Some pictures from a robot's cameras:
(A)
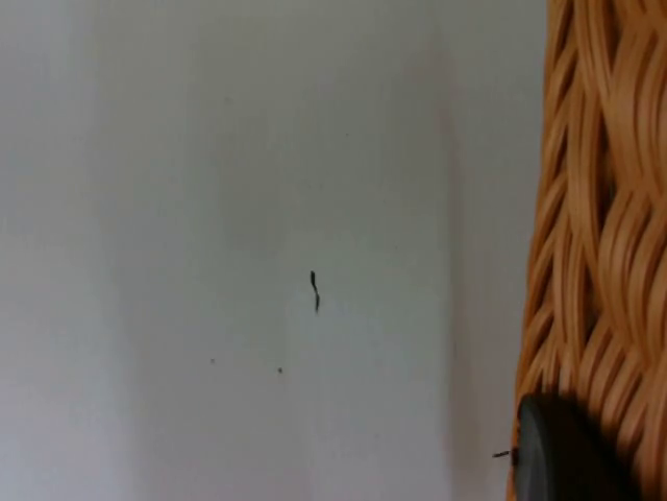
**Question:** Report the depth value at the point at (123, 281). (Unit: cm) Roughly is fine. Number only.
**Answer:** 18

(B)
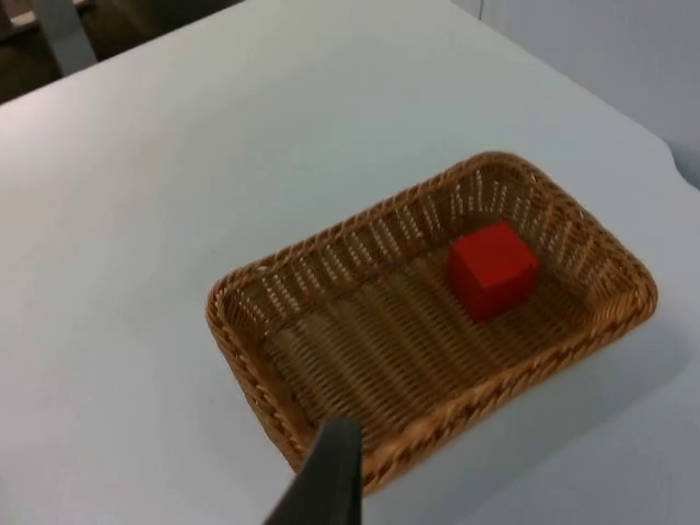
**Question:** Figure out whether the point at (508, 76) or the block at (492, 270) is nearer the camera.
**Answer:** block at (492, 270)

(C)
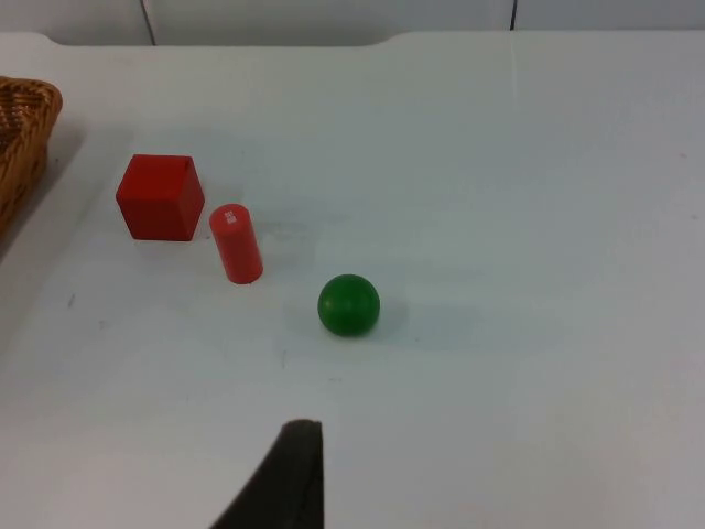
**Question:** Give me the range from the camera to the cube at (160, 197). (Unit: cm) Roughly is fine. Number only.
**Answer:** 51

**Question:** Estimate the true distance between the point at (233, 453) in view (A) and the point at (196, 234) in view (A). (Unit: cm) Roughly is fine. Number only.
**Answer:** 7

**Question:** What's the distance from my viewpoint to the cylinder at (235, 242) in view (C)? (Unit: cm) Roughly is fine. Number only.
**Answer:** 48

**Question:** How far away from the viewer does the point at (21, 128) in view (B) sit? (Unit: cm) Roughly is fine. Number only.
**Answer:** 70

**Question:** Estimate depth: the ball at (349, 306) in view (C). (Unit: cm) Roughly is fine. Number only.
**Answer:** 45

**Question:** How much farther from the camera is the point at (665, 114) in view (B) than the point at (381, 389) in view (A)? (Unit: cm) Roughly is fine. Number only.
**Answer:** 43

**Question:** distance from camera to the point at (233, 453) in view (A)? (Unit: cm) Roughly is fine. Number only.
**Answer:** 20

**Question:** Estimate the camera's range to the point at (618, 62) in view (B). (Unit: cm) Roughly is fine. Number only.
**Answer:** 66

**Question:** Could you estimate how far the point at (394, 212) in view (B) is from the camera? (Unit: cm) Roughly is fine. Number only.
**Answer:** 53

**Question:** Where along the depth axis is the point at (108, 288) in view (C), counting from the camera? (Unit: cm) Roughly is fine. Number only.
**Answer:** 52

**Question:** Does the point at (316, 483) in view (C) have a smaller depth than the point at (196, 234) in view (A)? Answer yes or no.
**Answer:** yes

